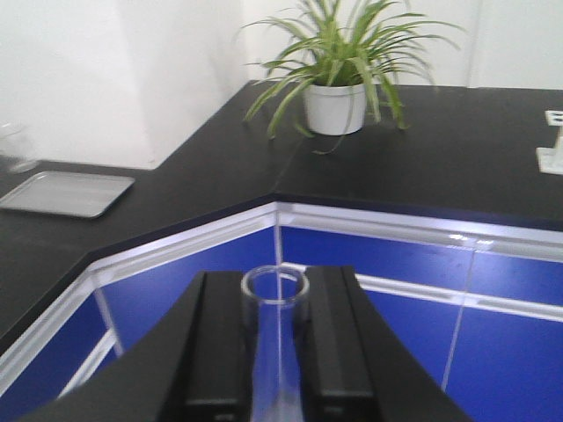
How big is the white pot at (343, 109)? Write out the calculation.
Physical size: about 14.2 cm
Endpoints: (306, 110), (364, 109)
Size in pixels = sqrt((364 - 306)^2 + (110 - 109)^2) = 58 px
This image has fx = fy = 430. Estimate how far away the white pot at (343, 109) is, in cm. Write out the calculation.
Distance = focal length * physical size / size in pixels = 430 * 14.2 / 58 = 105.3 cm
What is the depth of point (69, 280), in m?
0.698
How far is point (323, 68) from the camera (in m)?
1.002
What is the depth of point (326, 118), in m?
1.057
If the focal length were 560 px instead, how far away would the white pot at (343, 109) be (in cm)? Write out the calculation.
Distance = focal length * physical size / size in pixels = 560 * 14.2 / 58 = 137.1 cm
